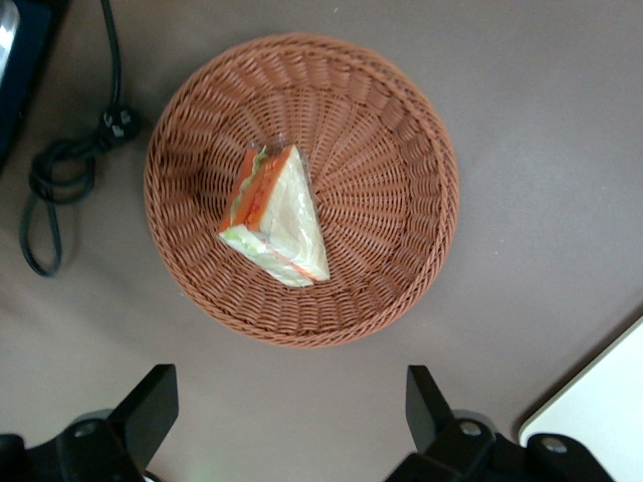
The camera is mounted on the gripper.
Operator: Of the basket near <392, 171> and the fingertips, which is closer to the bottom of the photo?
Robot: The fingertips.
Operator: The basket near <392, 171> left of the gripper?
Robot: No.
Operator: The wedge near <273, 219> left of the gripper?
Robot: Yes.
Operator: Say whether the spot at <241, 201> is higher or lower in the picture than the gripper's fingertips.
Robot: Higher.
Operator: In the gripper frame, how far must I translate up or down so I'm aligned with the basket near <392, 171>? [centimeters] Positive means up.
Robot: 8.8
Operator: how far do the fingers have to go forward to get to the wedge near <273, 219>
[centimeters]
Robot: 14.8
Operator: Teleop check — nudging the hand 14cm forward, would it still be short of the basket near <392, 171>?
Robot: Yes.
